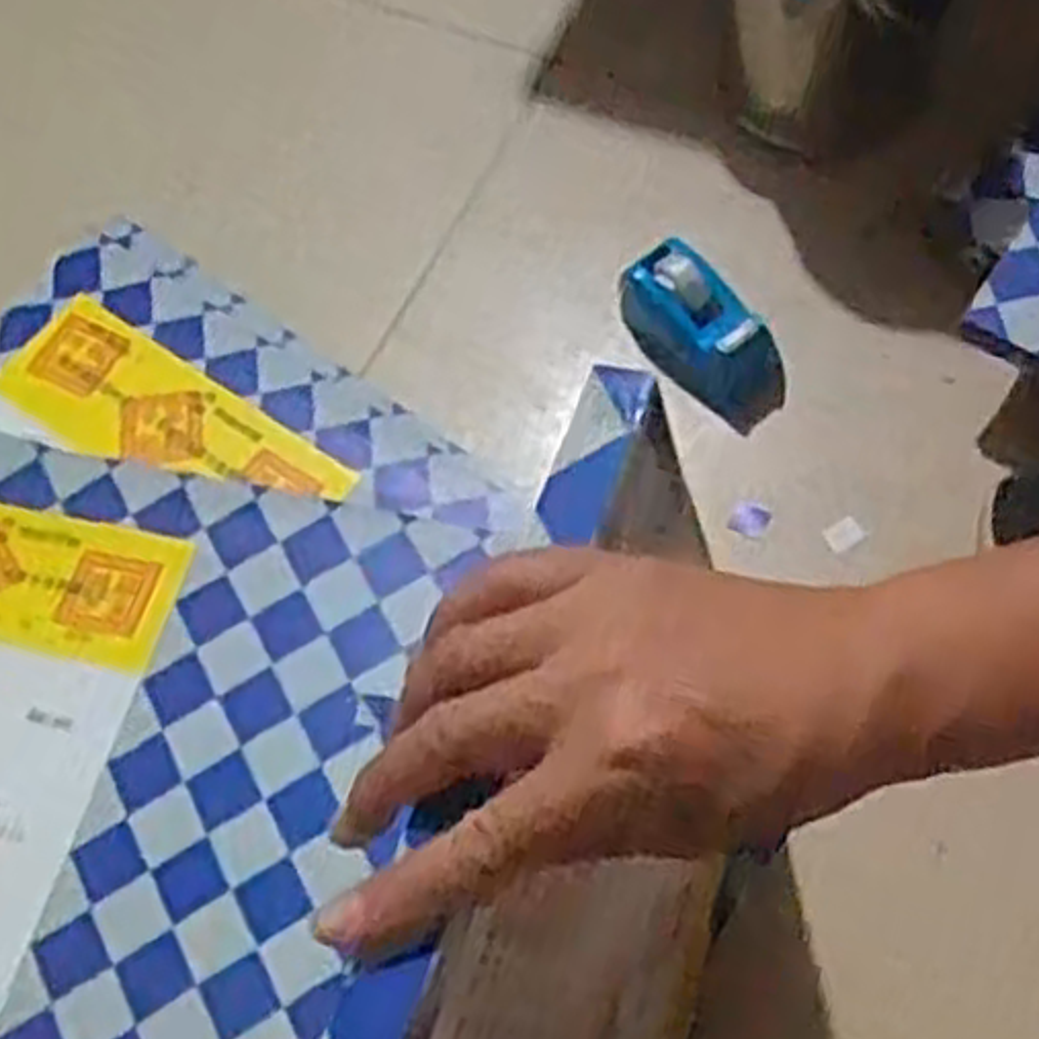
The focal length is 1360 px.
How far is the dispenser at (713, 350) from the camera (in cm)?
89.5
